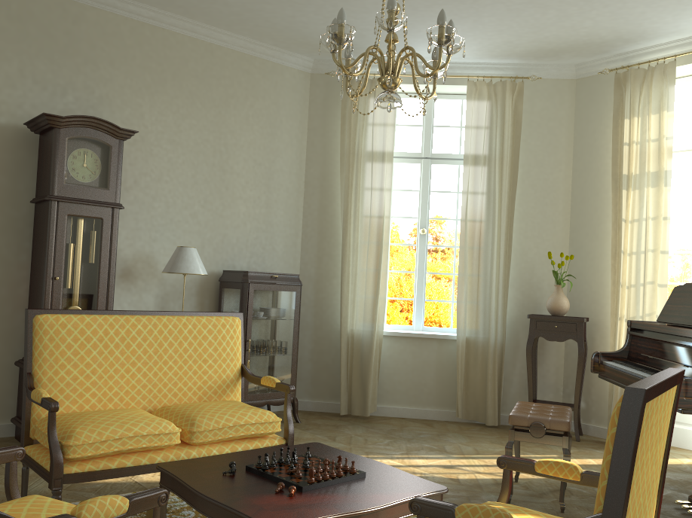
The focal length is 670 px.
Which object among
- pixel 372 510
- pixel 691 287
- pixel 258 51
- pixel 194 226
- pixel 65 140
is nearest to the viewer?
pixel 372 510

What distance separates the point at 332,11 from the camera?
18.5 ft

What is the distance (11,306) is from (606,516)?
472 cm

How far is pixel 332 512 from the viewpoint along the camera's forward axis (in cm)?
235

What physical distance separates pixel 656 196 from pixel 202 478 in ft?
15.9

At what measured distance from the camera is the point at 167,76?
5.93 metres

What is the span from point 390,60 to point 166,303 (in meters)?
3.66

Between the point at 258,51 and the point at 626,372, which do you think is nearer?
the point at 626,372

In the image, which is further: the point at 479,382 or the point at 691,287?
the point at 479,382

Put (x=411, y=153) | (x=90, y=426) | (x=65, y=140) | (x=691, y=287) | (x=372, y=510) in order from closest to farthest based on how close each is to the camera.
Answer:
(x=372, y=510) < (x=90, y=426) < (x=691, y=287) < (x=65, y=140) < (x=411, y=153)

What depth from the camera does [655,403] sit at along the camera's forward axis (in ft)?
5.96

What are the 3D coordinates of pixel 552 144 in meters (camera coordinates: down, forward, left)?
(-1.14, 6.76, -2.07)

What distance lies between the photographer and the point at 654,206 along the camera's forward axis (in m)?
5.92

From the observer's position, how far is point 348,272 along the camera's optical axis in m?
6.69

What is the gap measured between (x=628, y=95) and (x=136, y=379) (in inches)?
195

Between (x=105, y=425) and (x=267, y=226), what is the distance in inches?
144

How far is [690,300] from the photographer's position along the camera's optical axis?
13.9ft

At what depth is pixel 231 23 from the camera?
19.7ft

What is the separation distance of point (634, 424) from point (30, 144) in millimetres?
4930

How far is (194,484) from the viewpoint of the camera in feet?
8.44

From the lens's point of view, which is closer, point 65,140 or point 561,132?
point 65,140

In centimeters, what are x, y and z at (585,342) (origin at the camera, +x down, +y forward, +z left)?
(79, 635, -226)

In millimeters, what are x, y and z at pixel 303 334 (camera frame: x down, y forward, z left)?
(780, 6860, 439)
